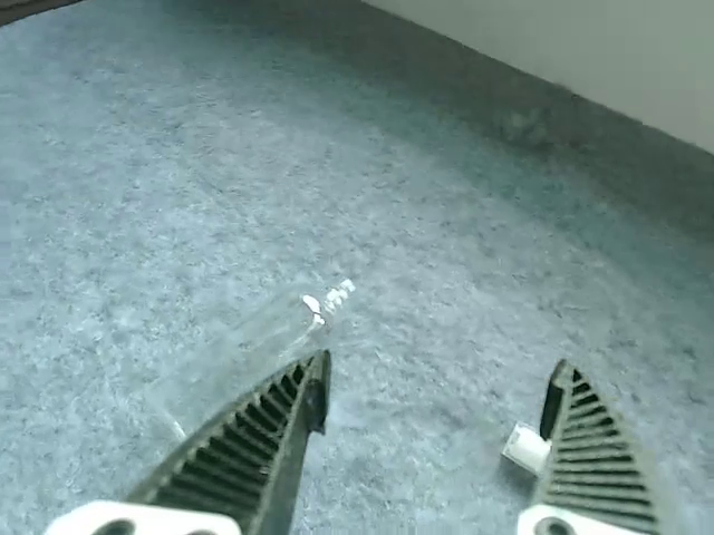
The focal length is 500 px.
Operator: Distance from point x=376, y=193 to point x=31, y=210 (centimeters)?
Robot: 23.2 centimeters.
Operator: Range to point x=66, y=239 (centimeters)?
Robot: 32.2 centimeters.
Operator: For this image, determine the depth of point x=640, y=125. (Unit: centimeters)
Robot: 41.6 centimeters.
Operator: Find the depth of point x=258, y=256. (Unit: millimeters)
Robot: 315 millimeters.
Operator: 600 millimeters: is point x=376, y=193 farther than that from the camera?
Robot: No.
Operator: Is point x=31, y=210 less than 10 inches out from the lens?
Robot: No.
